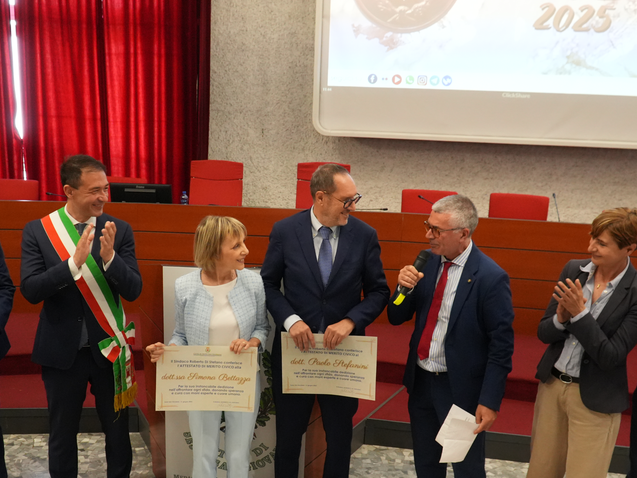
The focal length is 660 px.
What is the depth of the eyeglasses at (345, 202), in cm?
293.2
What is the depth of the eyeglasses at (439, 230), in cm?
288.3
